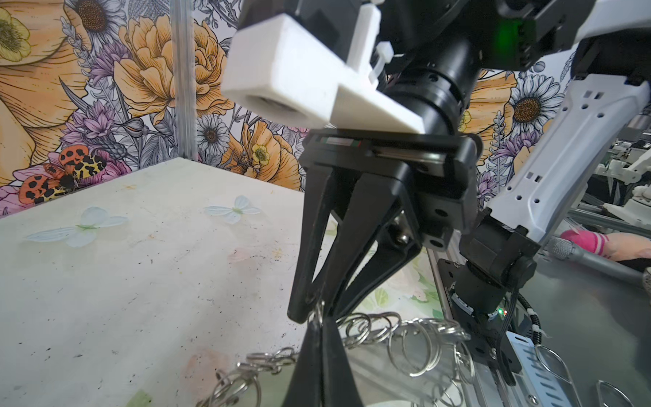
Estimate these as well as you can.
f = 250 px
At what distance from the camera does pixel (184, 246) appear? About 16.1 in
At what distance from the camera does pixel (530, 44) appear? About 5.8 in
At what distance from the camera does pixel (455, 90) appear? About 6.1 in
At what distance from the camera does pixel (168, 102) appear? About 26.7 in
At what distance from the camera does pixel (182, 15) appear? About 24.3 in
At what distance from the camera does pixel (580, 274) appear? About 22.4 in
